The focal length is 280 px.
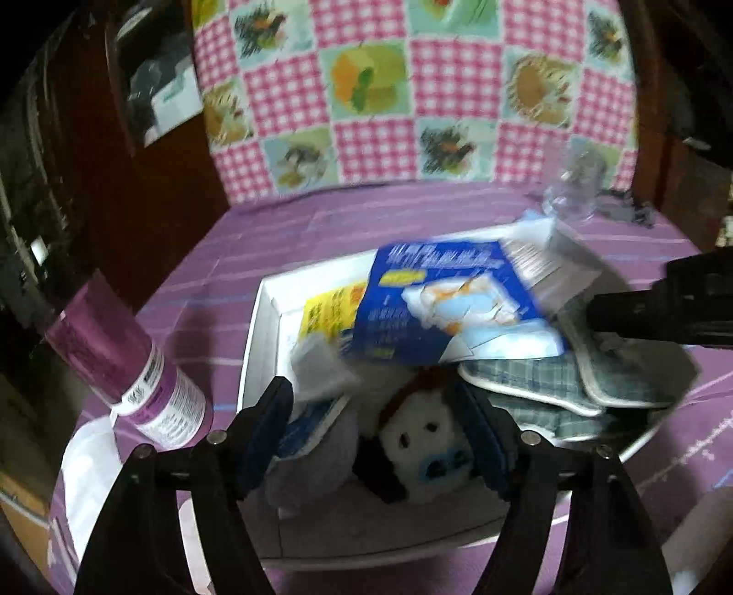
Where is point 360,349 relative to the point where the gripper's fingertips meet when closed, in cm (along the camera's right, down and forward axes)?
(-0.6, -1.3, 1.2)

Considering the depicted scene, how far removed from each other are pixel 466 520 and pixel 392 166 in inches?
17.50

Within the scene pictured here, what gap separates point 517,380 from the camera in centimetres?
10.7

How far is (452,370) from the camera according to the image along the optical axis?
0.125m

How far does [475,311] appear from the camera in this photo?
14.2 centimetres

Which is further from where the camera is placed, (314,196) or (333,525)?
(314,196)

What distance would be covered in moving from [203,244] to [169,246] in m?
0.269

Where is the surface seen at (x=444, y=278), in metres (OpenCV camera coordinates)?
(0.044, -0.017, 0.168)

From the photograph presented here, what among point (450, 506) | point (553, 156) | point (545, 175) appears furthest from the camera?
point (545, 175)

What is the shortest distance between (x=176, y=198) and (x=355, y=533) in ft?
2.199

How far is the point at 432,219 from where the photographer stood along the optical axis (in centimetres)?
32.7

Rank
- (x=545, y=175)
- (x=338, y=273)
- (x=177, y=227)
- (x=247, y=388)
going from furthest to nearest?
(x=177, y=227)
(x=545, y=175)
(x=338, y=273)
(x=247, y=388)

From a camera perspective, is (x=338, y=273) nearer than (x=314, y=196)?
Yes

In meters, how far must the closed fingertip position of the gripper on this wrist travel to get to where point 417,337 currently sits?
0.031

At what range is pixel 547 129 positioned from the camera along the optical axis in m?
0.298

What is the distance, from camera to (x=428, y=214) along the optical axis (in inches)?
13.24

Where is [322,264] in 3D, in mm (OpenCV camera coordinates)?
(-38, -32, 212)

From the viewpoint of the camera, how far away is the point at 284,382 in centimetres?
10.1

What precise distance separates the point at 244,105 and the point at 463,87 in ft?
1.079

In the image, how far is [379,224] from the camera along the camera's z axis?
0.337 m

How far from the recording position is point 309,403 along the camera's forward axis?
0.376 feet

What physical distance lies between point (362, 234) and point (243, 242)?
0.616 feet

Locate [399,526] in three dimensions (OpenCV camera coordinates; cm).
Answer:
(1.3, 10.8, 10.7)

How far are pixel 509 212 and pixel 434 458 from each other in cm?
31.9

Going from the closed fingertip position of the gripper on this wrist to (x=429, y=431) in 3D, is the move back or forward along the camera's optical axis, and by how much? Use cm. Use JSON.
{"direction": "back", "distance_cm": 2.1}

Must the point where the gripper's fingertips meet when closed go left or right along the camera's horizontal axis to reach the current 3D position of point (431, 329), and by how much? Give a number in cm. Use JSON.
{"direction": "right", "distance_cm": 3.0}

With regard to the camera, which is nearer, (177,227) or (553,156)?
(553,156)
